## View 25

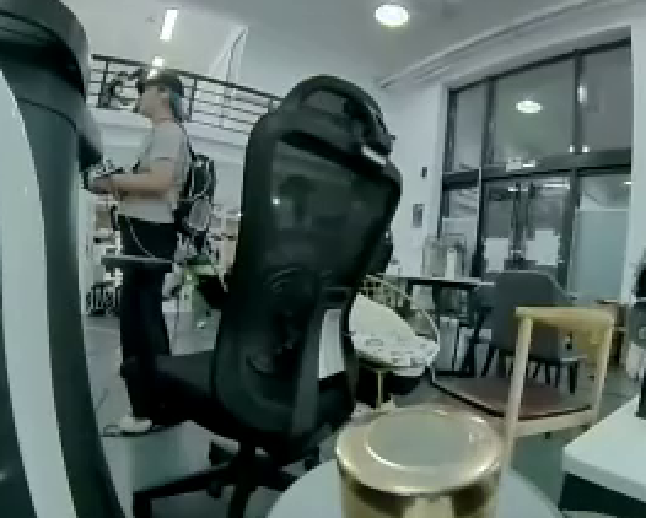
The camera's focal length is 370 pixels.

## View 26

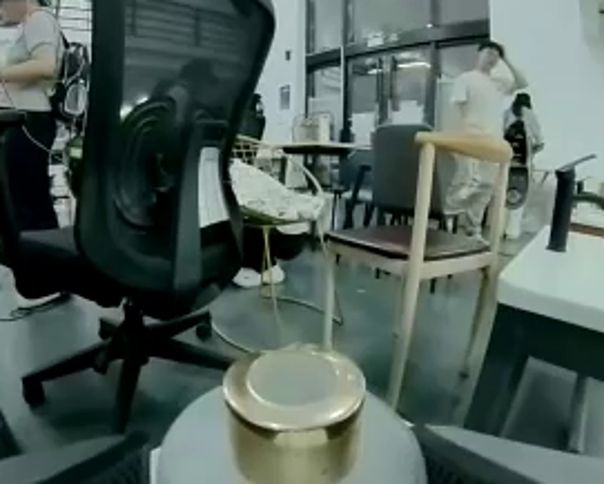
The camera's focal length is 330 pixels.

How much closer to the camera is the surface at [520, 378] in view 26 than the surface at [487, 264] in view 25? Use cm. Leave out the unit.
492.0
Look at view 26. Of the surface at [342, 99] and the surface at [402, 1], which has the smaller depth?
surface at [402, 1]
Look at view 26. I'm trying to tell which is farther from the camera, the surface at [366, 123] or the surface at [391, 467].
surface at [366, 123]
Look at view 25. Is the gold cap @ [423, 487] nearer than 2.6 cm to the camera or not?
no
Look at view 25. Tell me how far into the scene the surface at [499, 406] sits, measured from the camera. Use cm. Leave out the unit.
79.9
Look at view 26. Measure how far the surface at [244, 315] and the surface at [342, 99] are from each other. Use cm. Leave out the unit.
504.1
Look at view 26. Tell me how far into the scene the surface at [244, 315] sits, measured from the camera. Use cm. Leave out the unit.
138.3
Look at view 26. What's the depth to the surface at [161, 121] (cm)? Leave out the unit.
58.4
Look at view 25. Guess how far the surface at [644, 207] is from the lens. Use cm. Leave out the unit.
324.6
